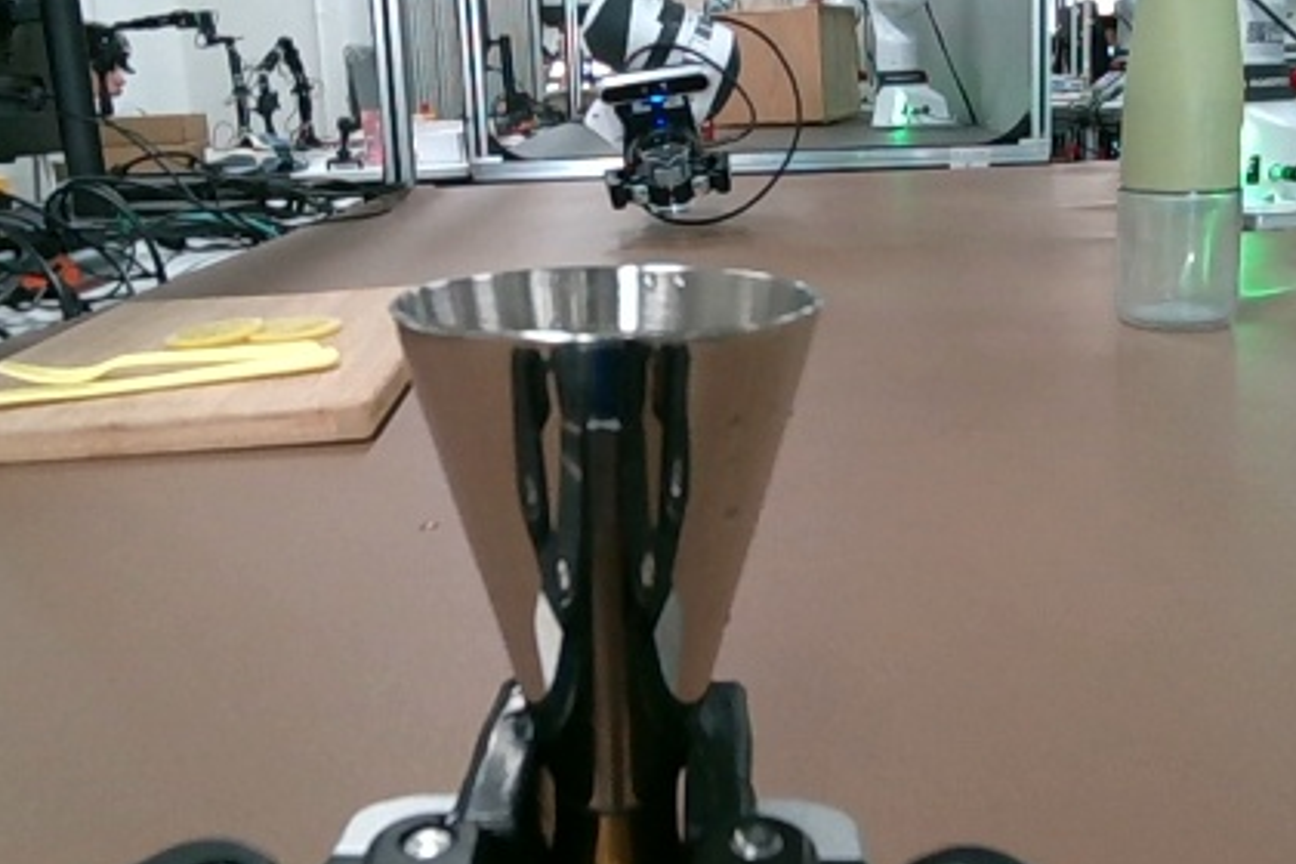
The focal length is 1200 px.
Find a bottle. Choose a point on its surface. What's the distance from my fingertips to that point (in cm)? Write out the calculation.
Where the fingertips would meet: pixel (619, 752), depth ~ 16.4 cm
Bottle: pixel (1189, 78), depth ~ 69.0 cm
Forward = object depth - fingertip depth = 69.0 - 16.4 = 52.6 cm
Right of the fingertips ~ 29.7 cm
Down from the fingertips ~ -19.1 cm
Distance = sqrt(forward**2 + right**2 + down**2) = sqrt(52.6**2 + 29.7**2 + (-19.1)**2) = 63.4 cm
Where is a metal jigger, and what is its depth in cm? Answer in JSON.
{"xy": [606, 402], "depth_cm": 11.4}
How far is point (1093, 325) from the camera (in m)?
0.735
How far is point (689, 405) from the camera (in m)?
0.116
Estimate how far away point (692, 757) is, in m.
0.138
